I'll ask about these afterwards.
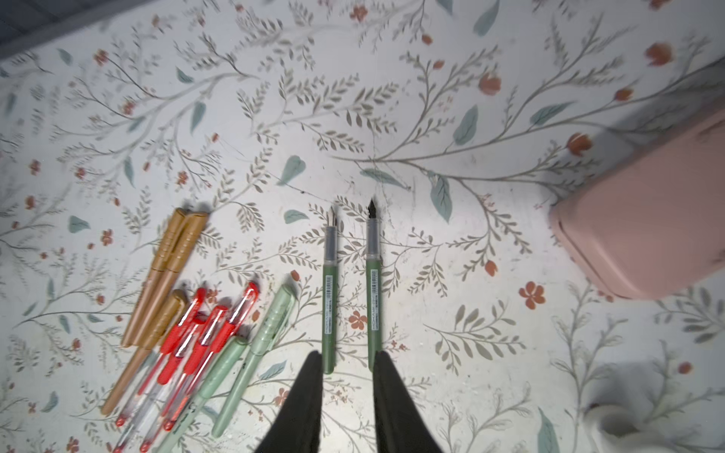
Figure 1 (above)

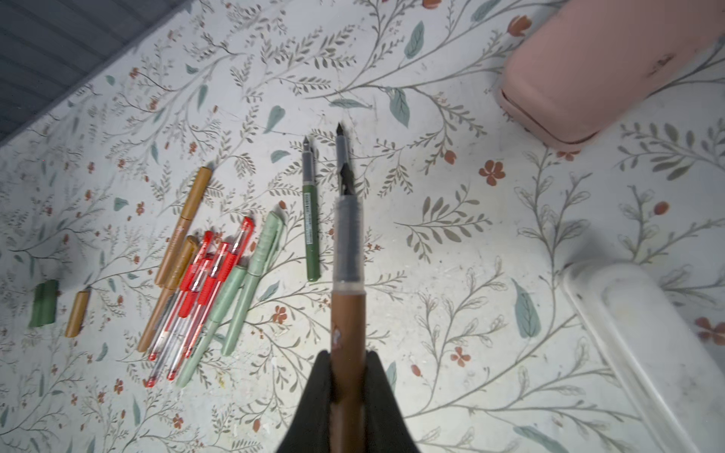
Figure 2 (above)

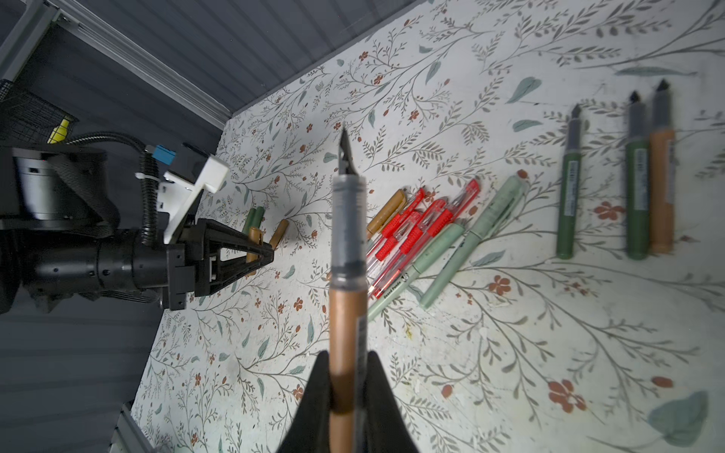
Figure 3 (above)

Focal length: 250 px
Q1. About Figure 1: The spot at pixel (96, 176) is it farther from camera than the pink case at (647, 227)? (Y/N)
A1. Y

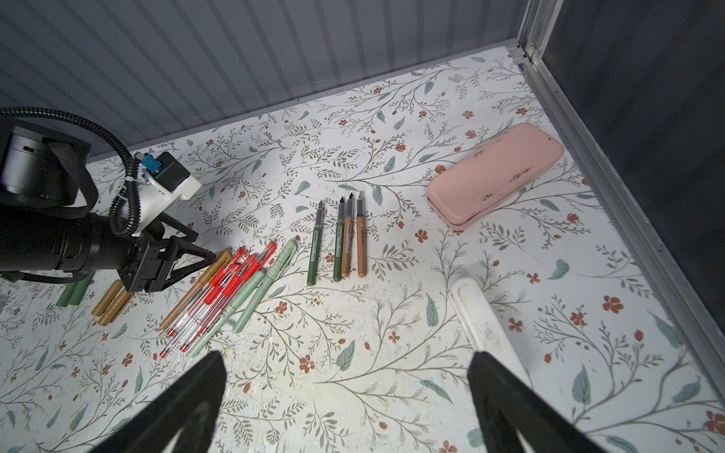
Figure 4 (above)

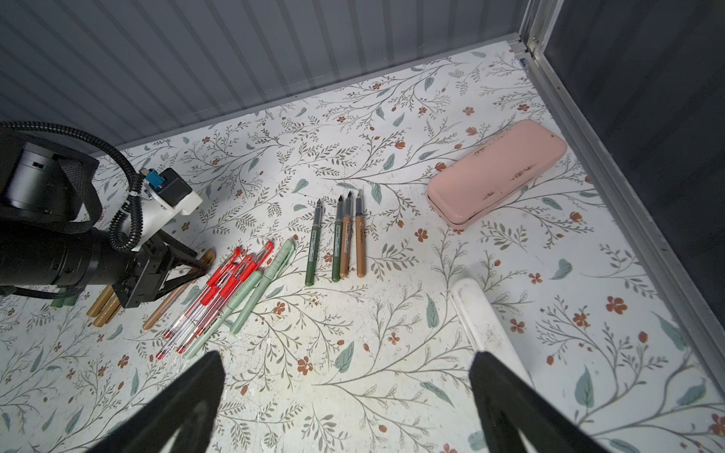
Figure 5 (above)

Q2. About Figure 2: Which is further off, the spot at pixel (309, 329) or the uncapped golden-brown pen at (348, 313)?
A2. spot at pixel (309, 329)

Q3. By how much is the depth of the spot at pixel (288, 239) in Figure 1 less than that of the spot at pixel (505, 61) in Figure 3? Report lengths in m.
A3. 0.049

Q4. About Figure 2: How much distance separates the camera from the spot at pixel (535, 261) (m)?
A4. 0.169

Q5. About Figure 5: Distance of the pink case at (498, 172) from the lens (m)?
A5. 0.310

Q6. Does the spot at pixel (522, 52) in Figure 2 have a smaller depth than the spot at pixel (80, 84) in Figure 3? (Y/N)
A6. Y

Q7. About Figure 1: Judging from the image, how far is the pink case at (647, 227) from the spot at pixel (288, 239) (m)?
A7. 0.238

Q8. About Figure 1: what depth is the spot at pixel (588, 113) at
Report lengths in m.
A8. 0.180

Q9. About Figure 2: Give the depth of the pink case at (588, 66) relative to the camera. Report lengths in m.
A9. 0.145

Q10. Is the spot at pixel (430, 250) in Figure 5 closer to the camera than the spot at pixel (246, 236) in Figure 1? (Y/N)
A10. N

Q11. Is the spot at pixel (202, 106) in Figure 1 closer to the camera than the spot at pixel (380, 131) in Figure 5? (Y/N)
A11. Y

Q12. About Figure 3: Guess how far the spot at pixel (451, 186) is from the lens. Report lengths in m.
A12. 0.267

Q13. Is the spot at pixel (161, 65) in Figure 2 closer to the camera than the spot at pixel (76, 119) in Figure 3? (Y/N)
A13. Y

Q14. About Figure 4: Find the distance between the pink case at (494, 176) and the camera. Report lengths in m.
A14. 0.316

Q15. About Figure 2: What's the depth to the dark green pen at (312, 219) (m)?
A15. 0.224

